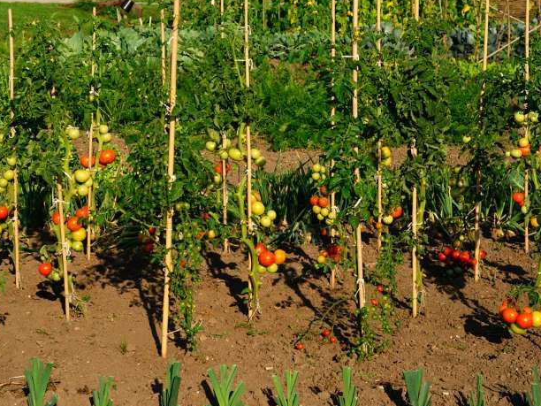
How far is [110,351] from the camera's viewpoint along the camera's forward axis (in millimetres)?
5212

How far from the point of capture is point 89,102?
19.3 ft

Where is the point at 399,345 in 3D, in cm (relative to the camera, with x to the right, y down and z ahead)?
(73, 80, 534)

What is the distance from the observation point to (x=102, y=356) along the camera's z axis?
5150 millimetres

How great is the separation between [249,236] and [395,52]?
1.38m

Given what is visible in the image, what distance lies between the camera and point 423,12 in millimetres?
15469

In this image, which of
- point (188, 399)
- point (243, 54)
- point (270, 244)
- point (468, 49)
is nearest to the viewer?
point (188, 399)

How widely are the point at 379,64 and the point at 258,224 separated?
1.27m

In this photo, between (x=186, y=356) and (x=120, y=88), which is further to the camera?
(x=120, y=88)

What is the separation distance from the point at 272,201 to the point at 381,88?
2.16 meters

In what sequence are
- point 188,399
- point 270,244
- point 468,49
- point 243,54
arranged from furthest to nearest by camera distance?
point 468,49 > point 270,244 > point 243,54 > point 188,399

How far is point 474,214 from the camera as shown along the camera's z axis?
6.78m

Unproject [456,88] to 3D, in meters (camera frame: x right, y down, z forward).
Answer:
(1.93, -1.19, 9.75)

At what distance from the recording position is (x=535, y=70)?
526cm

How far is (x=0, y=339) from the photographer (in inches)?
210

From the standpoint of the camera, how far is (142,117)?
536cm

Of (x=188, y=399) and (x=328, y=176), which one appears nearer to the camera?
(x=188, y=399)

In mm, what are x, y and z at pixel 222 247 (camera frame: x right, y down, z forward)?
(-350, 321, 6844)

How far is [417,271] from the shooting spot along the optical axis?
5667 mm

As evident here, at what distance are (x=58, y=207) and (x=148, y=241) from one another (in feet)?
2.30

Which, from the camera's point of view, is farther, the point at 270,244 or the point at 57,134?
the point at 270,244

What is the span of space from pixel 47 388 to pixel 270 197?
9.20 feet

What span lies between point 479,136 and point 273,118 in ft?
12.1
